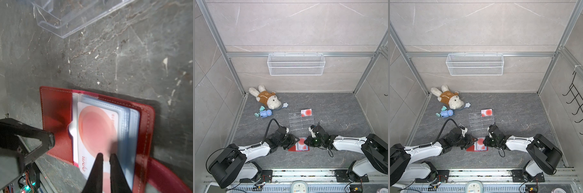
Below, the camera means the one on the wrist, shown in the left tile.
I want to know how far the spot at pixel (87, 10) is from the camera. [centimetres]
The spot at pixel (87, 10) sits about 11.7cm away.
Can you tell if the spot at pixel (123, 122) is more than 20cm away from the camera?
No
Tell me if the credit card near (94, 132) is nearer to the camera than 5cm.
No
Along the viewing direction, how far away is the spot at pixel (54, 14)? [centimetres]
Around 16.5cm.
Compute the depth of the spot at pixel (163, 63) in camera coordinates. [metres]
0.072m, roughly.
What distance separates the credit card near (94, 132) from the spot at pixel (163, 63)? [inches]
That's roughly 3.3in.
